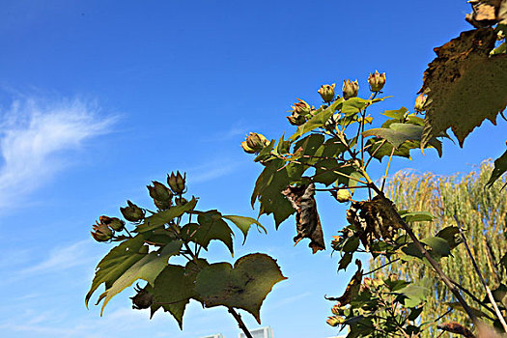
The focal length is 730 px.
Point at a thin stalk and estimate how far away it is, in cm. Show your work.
Pixel: (431, 261)
Endpoints: (367, 178), (477, 323)
Span in pixels = √((477 − 367)² + (323 − 178)²) = 182 px
True span ≈ 24.8 cm
Distance = focal length × true span / span in pixels = 730 × 24.8 / 182 = 99.5 cm
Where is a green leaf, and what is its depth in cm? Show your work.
Pixel: (239, 283)
Endpoints: (195, 290), (282, 274)
Span in pixels = √((282 − 195)² + (290 − 274)²) = 88 px
True span ≈ 10.3 cm
Distance = focal length × true span / span in pixels = 730 × 10.3 / 88 = 85.4 cm
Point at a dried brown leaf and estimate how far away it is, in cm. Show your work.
Pixel: (464, 85)
Endpoints: (422, 146), (490, 28)
Span in pixels = √((490 − 422)² + (146 − 28)²) = 136 px
True span ≈ 13.5 cm
Distance = focal length × true span / span in pixels = 730 × 13.5 / 136 = 72.5 cm
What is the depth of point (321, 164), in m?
1.18
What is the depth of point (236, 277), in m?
0.87
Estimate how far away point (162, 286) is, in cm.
91.2
